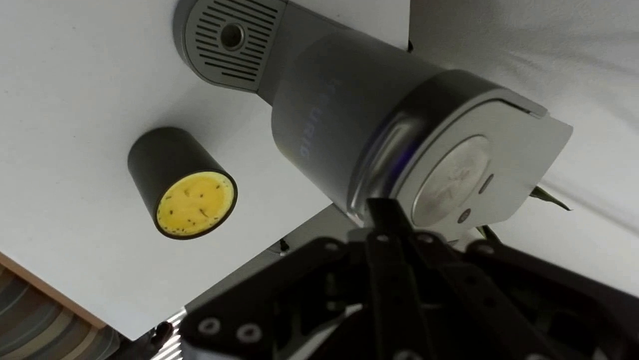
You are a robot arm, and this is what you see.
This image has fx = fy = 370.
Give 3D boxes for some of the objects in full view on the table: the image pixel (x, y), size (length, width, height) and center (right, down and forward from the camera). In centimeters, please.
- black candle jar: [187, 194]; [8.8, 8.4, 10.1]; [-16.0, -0.2, 41.9] cm

